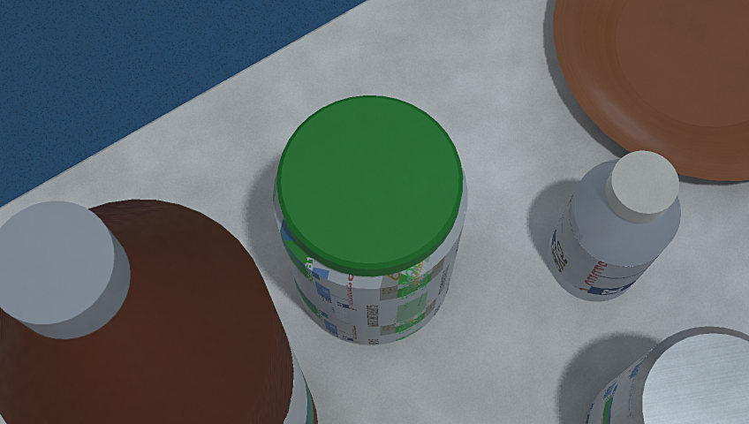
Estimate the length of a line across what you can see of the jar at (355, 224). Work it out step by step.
True span: about 8.2 cm
Edge pixels: (284, 246), (467, 190)
Apparent span = sqrt((467 - 284)^2 + (246 - 190)^2) = 191 px
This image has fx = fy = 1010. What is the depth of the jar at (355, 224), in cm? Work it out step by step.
Depth = focal length * true span / apparent span = 1010 * 8.2 / 191 = 43.4 cm
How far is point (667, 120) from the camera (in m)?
0.579
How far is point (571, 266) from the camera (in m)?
0.518
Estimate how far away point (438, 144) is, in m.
0.428
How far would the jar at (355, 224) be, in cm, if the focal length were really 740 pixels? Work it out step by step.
Depth = focal length * true span / apparent span = 740 * 8.2 / 191 = 31.8 cm
